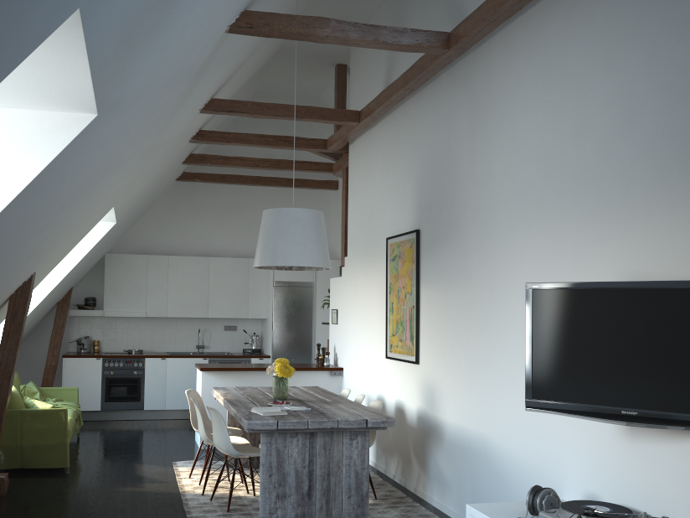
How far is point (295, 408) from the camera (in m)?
5.964
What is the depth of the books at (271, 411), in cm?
570.7
